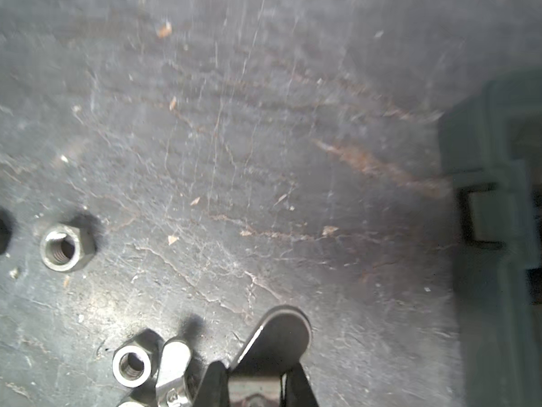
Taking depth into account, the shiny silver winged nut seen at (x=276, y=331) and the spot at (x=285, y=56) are 14.3 cm apart.
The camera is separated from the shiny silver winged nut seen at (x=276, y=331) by 8.3 cm.
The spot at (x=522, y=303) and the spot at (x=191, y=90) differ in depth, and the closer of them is the spot at (x=522, y=303).
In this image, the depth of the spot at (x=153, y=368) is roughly 16.4 cm.
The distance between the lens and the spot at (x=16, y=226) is 17.1 cm.
